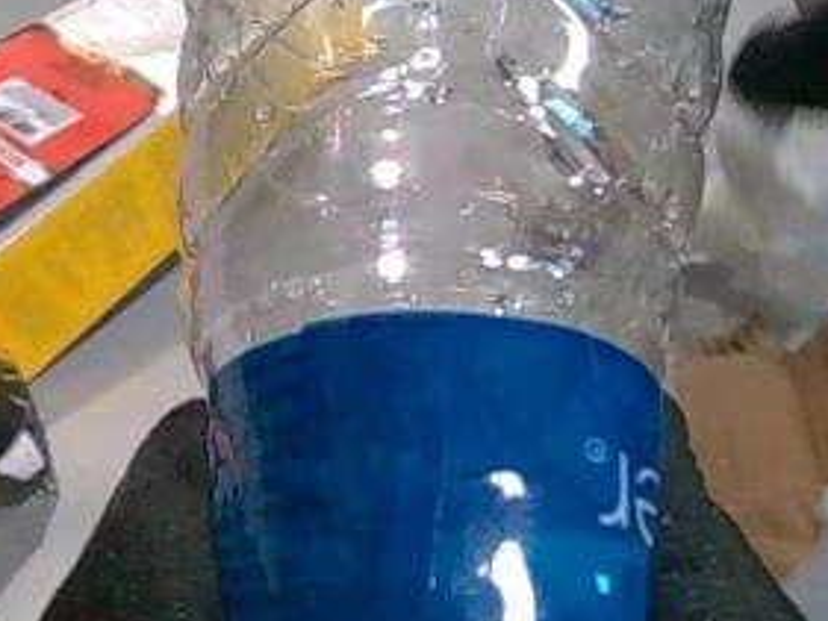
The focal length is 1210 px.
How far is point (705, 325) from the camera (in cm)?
30.7
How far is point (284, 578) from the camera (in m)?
0.066
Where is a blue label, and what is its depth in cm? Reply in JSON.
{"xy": [434, 481], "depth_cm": 6.3}
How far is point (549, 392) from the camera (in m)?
0.066
